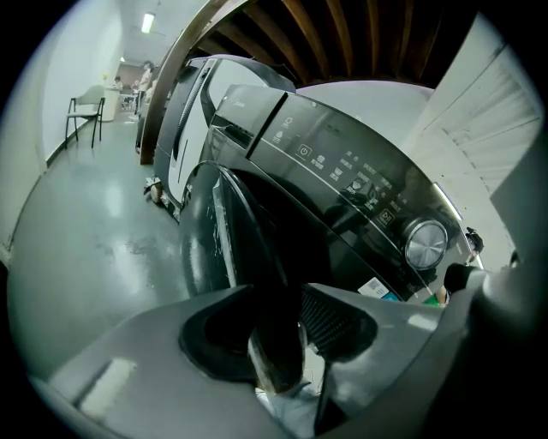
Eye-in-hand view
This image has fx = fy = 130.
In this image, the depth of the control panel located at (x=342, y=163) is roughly 5.5 in.
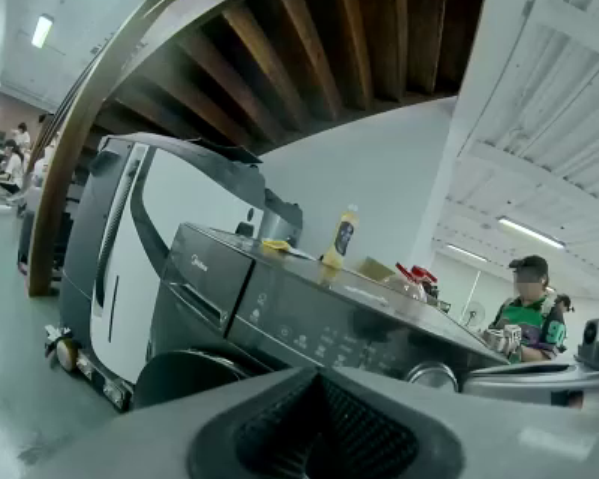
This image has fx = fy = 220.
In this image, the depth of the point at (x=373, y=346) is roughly 9.6 in.
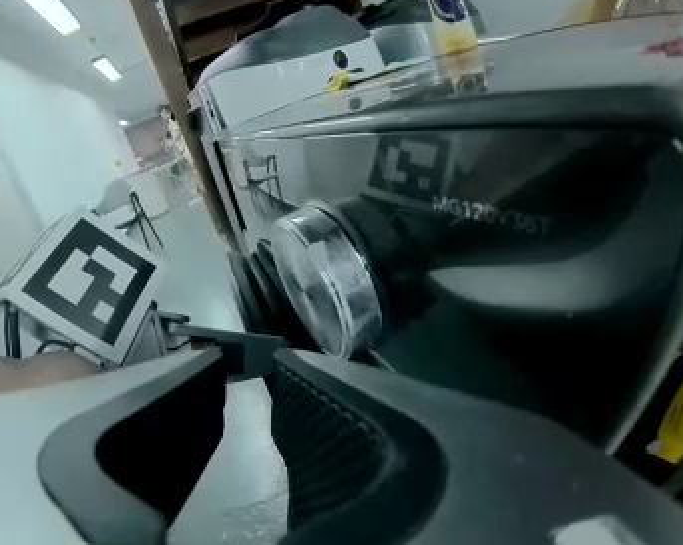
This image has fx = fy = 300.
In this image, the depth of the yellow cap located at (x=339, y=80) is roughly 17.0 in.
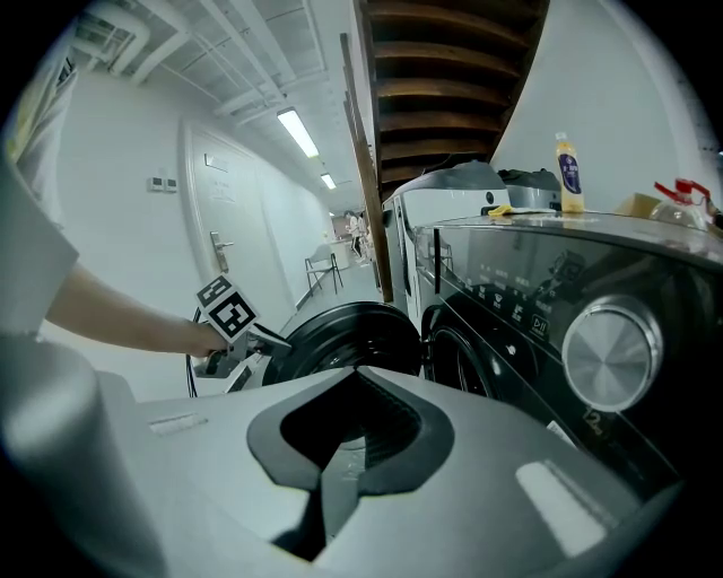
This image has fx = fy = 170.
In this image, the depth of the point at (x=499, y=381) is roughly 5.8 in.
